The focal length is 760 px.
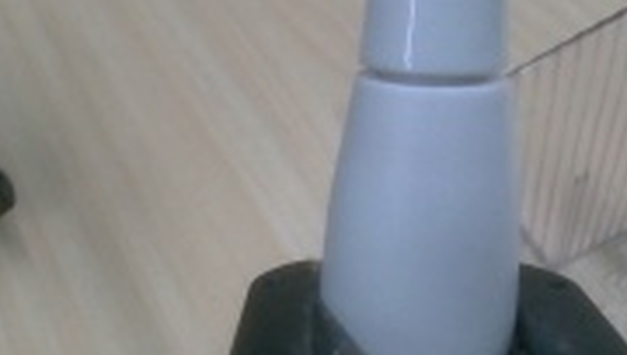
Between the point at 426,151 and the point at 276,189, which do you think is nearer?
the point at 426,151

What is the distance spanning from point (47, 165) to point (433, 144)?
0.955 feet

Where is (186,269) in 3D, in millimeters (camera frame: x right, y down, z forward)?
(-50, 37, 297)

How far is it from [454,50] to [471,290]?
0.084 feet

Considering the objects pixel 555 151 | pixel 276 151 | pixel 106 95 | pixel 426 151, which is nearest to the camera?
pixel 426 151

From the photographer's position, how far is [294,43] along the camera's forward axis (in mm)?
366

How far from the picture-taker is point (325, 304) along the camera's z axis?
0.088 meters

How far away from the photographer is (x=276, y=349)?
0.252 ft

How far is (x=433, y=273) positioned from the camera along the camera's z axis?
80 millimetres

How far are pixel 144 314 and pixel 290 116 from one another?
0.109 m

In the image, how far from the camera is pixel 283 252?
11.66 inches

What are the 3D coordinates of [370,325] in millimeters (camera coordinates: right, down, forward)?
(6, 16, 83)

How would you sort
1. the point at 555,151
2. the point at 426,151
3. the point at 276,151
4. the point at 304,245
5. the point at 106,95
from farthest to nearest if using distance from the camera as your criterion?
the point at 106,95
the point at 276,151
the point at 304,245
the point at 555,151
the point at 426,151

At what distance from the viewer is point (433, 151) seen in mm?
79

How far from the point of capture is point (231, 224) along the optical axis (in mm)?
307

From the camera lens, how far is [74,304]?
0.294 metres

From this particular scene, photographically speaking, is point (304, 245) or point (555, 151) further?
point (304, 245)

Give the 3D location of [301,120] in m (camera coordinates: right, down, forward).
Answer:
(-0.005, -0.024, 0.336)

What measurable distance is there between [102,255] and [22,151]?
7.5cm

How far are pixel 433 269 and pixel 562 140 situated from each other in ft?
0.506

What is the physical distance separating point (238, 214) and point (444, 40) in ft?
0.776

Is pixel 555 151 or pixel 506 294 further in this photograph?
pixel 555 151

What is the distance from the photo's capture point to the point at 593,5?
1.176 feet
